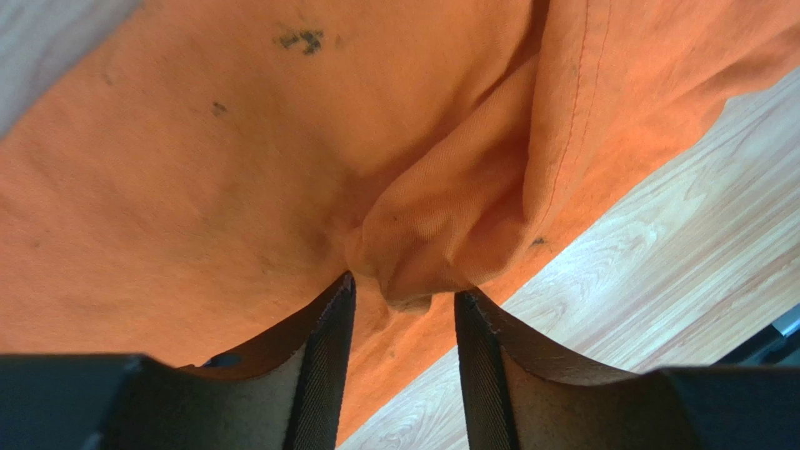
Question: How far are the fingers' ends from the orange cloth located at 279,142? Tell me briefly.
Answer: The orange cloth located at 279,142 lies roughly 0.067 meters from the fingertips.

